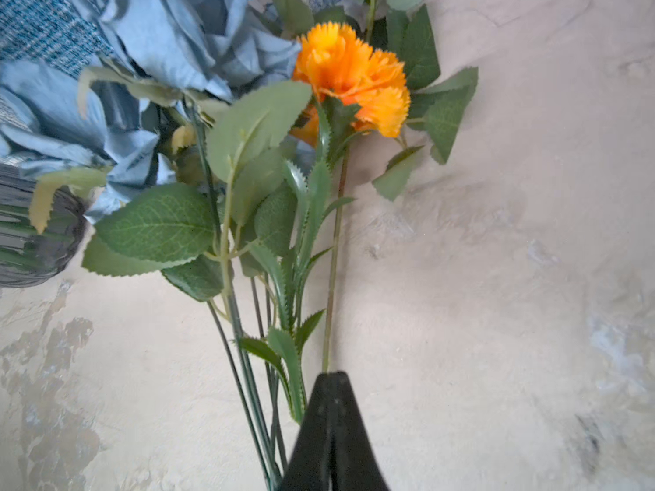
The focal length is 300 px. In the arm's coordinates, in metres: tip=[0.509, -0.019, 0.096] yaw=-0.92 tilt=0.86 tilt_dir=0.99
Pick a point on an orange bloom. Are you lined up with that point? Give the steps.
Orange bloom: pixel (352, 72)
Spot straight below the gripper: (385, 370)
Offset right in the picture ≈ 0.004 m
Offset up in the picture ≈ 0.134 m
Picture right, in the arm's axes = (cos(yaw), sin(yaw)) = (cos(-0.92), sin(-0.92)) = (0.606, -0.796)
Picture up, in the arm's axes = (-sin(yaw), cos(yaw)) = (0.796, 0.606)
Move = offset right * picture right + offset up * picture up = 0.004 * (0.606, -0.796) + 0.134 * (0.796, 0.606) = (0.109, 0.078) m
Goal = tip + move = (0.509, -0.019) + (0.109, 0.078) = (0.618, 0.059) m
Distance to move = sqrt(0.109^2 + 0.078^2) = 0.134 m
Lined up (within 0.02 m)? 0.134 >= 0.02, so no
